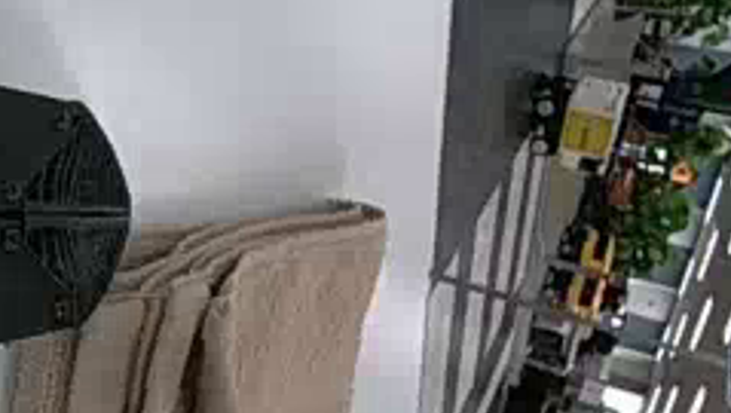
> How far is point (552, 1) away from point (417, 90) in metres?
5.28
> Tell me how far into the scene point (466, 273) sits, measured from the camera. In metres, please.
4.82
> Between point (552, 1) and point (515, 377), how much farther out is the latter in metres?
3.70
> Depth of point (567, 35) from the viewer in metres?
6.27
> I'd like the distance from the camera to point (417, 90). In metres, please.
0.46
> the depth at point (506, 108) in metres?
4.73
> Checking: how far is point (567, 35) from point (466, 273) in metres?
2.81
